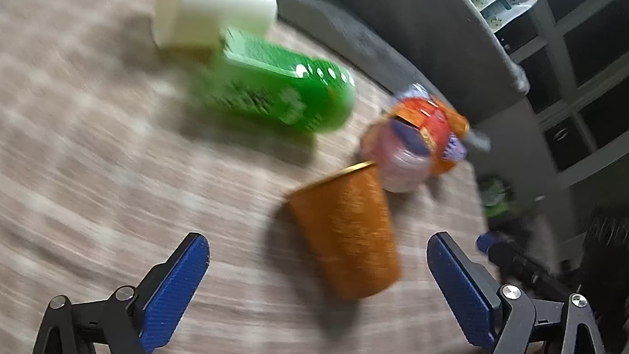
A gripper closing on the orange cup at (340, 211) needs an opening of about 0.05 meters.
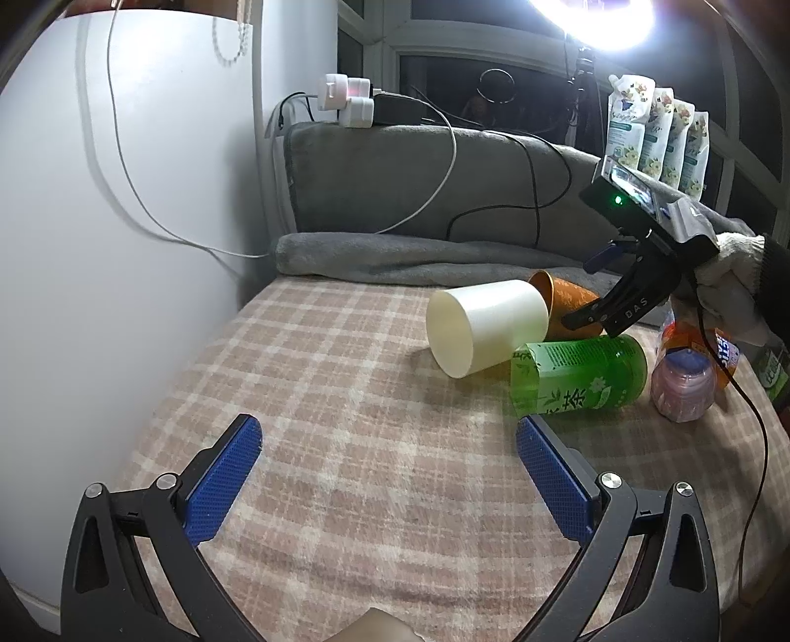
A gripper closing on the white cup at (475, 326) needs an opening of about 0.06 meters.
